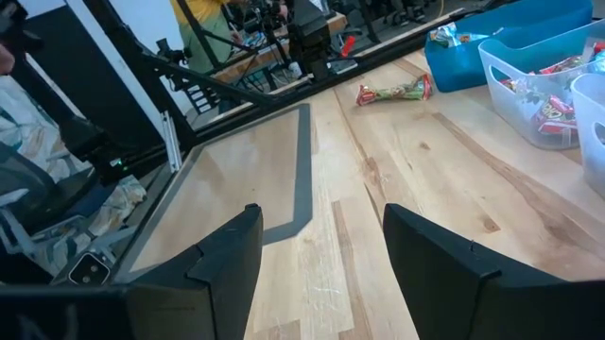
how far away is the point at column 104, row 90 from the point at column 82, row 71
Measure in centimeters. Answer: approximately 22.5 cm
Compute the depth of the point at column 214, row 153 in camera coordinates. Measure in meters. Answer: approximately 0.673 m
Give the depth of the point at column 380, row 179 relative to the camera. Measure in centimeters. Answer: approximately 35.6 cm
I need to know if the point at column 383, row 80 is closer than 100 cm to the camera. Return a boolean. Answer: true
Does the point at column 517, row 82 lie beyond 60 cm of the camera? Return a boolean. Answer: false
